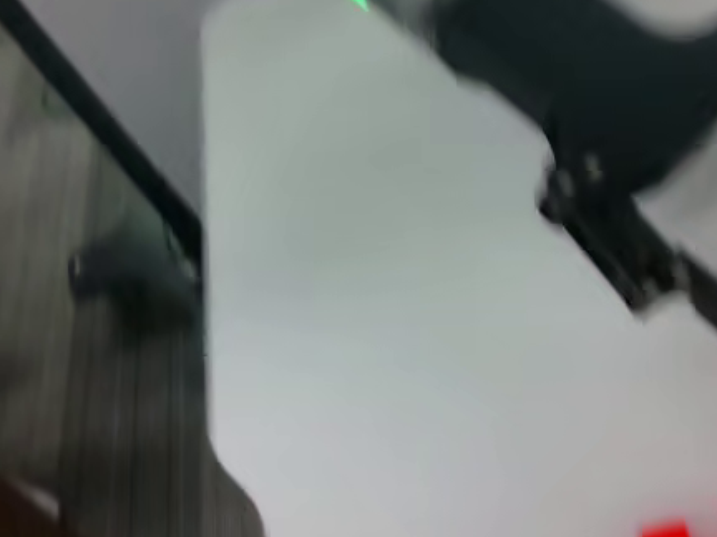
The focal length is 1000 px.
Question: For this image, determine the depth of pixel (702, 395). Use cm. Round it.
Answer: Approximately 37 centimeters.

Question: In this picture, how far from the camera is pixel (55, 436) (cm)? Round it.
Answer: Looks like 156 centimeters.

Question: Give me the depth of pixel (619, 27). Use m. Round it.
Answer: 0.29 meters.

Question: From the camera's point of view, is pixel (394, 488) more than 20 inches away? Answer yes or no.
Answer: no

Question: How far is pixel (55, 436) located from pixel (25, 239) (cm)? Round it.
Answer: Around 52 centimeters, point to point.

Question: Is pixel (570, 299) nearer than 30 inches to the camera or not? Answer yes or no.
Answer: yes

